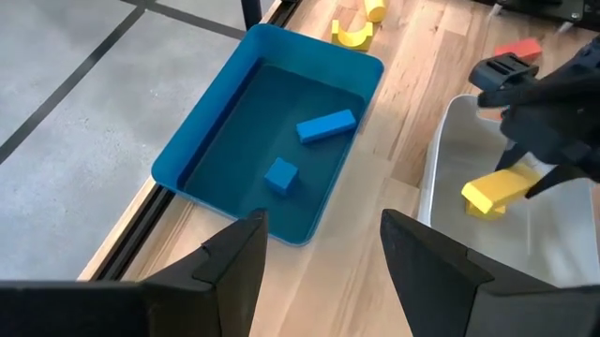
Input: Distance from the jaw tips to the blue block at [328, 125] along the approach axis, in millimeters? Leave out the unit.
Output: 294
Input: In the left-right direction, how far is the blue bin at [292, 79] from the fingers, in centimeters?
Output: left 2.5
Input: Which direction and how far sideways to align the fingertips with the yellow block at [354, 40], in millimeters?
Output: right 69
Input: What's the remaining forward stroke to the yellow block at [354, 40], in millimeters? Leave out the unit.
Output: 405
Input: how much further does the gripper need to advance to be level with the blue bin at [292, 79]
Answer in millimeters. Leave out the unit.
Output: 369
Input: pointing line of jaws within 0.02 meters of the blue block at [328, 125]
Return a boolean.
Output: false
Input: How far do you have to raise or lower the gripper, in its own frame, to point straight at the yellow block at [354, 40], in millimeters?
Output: up 85
